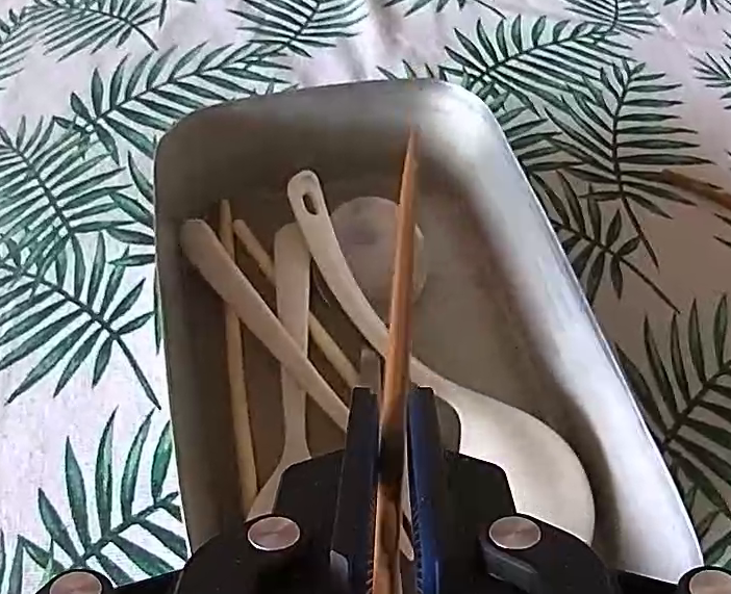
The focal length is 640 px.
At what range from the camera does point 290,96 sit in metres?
0.230

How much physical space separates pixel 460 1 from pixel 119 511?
1.108 feet

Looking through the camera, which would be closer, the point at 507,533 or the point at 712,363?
the point at 507,533

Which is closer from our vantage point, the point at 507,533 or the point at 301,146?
the point at 507,533

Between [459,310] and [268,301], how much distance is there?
0.237 ft

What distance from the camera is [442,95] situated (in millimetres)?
233

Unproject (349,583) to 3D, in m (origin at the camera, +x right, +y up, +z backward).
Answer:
(-0.002, -0.035, -0.072)

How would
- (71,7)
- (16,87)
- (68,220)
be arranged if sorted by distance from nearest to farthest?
(68,220), (16,87), (71,7)

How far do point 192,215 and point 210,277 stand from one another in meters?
0.026

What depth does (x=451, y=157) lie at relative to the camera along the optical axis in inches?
9.94

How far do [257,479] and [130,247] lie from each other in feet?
0.375

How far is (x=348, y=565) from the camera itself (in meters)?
0.074

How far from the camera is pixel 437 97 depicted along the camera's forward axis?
0.768 ft

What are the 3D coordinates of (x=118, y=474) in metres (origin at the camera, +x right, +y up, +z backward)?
(-0.085, -0.062, -0.203)

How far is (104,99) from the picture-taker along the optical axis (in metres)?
0.305

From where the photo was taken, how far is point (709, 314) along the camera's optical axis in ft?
0.807

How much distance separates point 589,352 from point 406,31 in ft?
0.778

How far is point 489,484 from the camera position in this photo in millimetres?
91

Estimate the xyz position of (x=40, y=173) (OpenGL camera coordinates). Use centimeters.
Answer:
(-15.7, 5.7, -27.5)

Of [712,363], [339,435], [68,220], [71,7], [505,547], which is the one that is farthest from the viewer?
[71,7]

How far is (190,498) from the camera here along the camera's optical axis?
0.154 metres

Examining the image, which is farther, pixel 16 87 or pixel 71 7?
pixel 71 7
